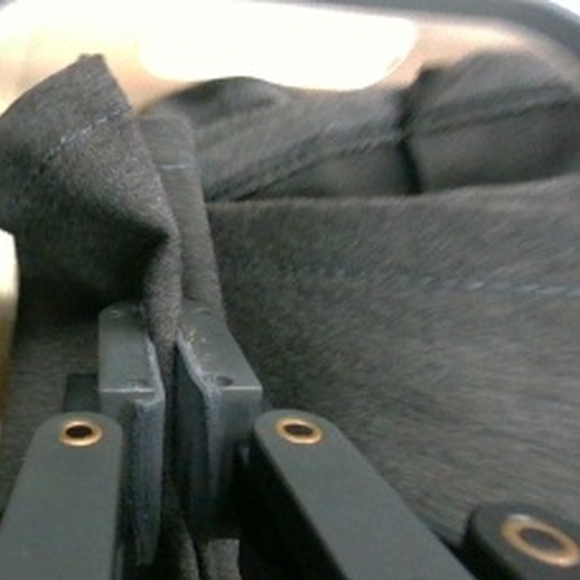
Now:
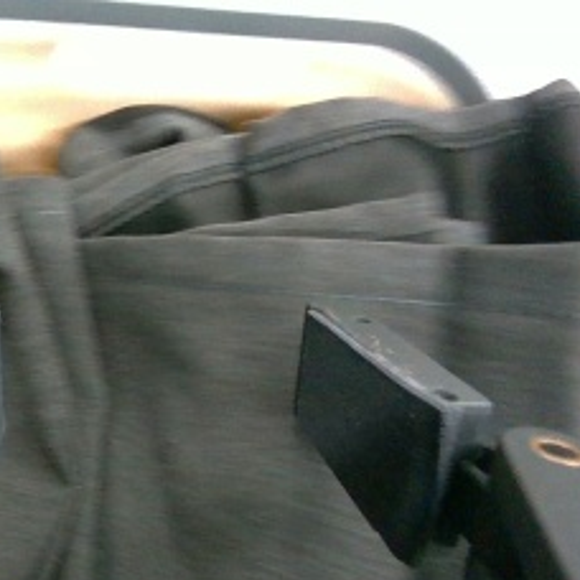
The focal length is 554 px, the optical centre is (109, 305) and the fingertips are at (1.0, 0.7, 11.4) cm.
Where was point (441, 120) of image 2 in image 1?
out of view
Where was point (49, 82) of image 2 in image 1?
[134, 46]
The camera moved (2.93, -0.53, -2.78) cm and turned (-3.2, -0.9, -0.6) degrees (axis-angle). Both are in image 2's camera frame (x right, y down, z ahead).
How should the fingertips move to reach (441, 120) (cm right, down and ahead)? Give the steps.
Match in image 1: out of view, so can't triangulate
Estimated depth ≈ 17.0 cm
Right of the camera = (x - centre x) × depth / focal length = (441 - 109) × 17.0 / 554 = 10.2 cm
Down from the camera = (y - centre y) × depth / focal length = (120 - 305) × 17.0 / 554 = -5.7 cm
From the fingertips = (right, down, depth) - fingertips = (10.2, -5.7, 17.0) - (1.0, 0.7, 11.4) = (9.2, -6.4, 5.6) cm
Would the fingertips close on that exact spot? no
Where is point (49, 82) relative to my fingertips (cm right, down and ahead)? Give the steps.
Match in image 1: (134, 46)
Lens distortion: small
With the camera's turn undone = (134, 46) rotated by (3.2, 0.9, 0.6) degrees = (147, 7)
Parallax in x = 147 - 49 = 98 px
Pixels from centre = 147 - 109 = 38 px
Depth = (focal length × move right - pixels from centre × move ahead) / parallax = (554 × 2.93 - 38 × (-2.78)) / 98 = (1623.22 - (-105.64)) / 98 = 1728.86 / 98 = 17.6 cm
Right of the camera = (x - centre x) × depth / focal length = (49 - 109) × 17.6 / 554 = -1.9 cm
Down from the camera = (y - centre y) × depth / focal length = (82 - 305) × 17.6 / 554 = -7.1 cm
From the fingertips = (right, down, depth) - fingertips = (-1.9, -7.1, 17.6) - (1.0, 0.7, 11.4) = (-2.9, -7.8, 6.2) cm
Would the fingertips close on that exact spot? no
